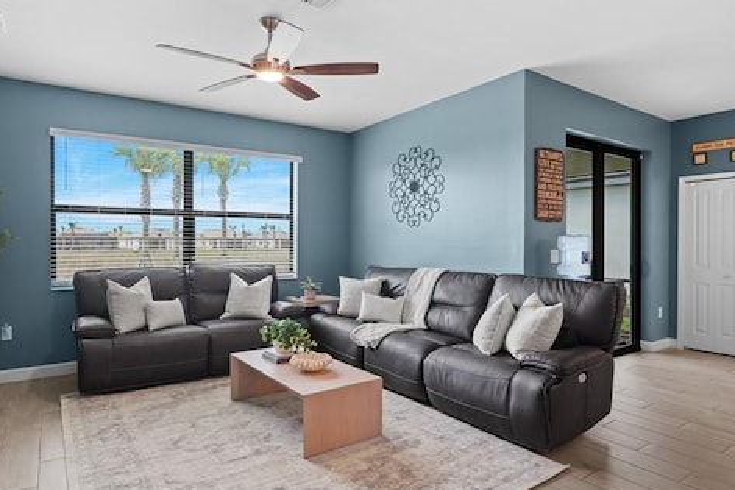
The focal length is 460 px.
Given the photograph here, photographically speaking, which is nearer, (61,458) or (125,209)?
(61,458)

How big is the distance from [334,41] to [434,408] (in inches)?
110

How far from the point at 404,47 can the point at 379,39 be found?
253 mm

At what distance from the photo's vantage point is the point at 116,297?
395cm

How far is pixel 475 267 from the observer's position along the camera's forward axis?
455cm

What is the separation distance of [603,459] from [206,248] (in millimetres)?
4232

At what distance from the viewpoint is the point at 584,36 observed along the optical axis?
3.41 metres

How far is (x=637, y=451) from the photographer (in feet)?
9.51

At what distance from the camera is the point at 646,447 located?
9.73 ft

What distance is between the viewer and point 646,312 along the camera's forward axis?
570 centimetres

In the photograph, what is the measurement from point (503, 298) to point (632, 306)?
3174 millimetres

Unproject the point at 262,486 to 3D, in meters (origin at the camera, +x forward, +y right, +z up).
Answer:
(2.37, -0.54, -1.24)

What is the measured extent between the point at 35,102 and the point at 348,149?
355cm

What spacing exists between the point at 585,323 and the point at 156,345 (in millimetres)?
3331

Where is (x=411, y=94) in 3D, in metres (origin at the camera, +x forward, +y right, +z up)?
(4.72, 0.43, 1.53)

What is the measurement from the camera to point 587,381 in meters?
2.98

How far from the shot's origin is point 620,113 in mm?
5173

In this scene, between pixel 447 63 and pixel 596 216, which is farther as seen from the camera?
pixel 596 216

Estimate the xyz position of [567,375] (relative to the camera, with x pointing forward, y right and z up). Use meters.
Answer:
(2.80, 1.17, -0.77)

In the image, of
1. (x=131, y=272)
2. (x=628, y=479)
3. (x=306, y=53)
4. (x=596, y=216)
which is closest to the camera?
(x=628, y=479)

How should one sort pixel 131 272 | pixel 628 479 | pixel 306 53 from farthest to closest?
pixel 131 272
pixel 306 53
pixel 628 479

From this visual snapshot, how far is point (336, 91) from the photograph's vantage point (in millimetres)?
4561

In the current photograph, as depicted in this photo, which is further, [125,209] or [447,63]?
[125,209]
